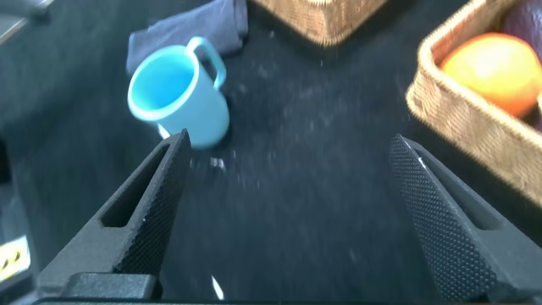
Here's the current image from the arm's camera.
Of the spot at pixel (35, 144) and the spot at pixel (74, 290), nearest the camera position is the spot at pixel (74, 290).
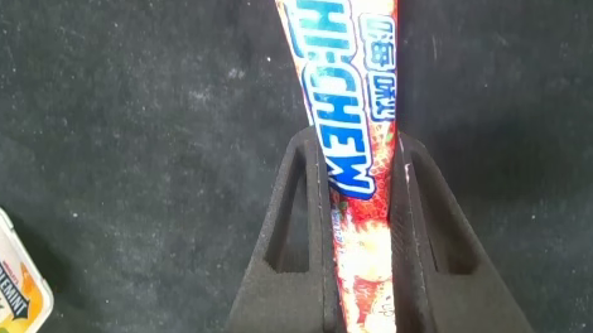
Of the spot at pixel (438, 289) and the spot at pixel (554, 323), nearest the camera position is the spot at pixel (438, 289).
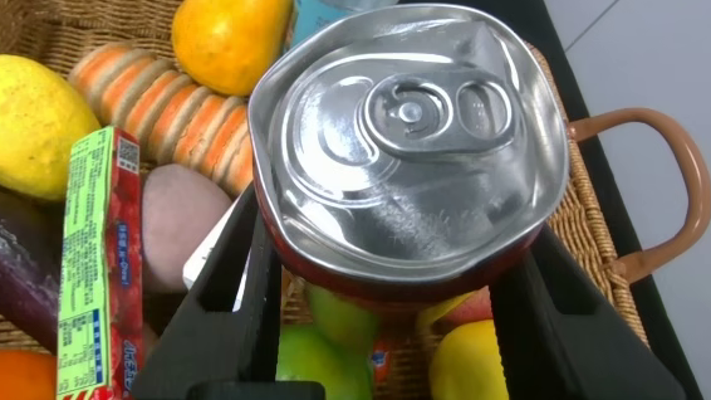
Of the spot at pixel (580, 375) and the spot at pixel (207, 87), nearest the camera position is the spot at pixel (580, 375).
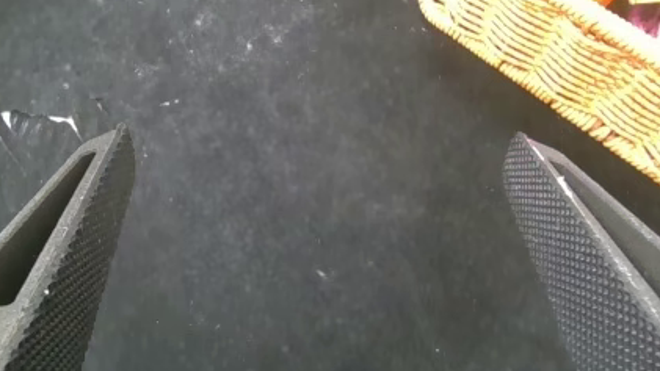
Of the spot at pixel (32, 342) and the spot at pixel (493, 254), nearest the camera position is the spot at pixel (32, 342).
